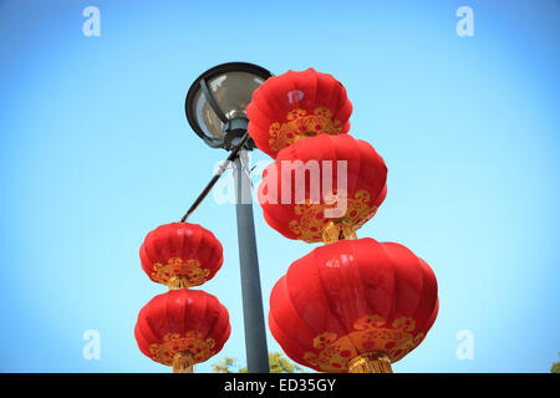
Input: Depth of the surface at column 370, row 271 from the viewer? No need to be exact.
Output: The depth is 1.5 metres.
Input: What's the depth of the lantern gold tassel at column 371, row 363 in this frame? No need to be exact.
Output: 1.5 metres, roughly.
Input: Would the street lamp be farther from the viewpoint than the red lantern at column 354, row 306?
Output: Yes
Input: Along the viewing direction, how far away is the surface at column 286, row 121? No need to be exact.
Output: The surface at column 286, row 121 sits about 2.1 metres away.
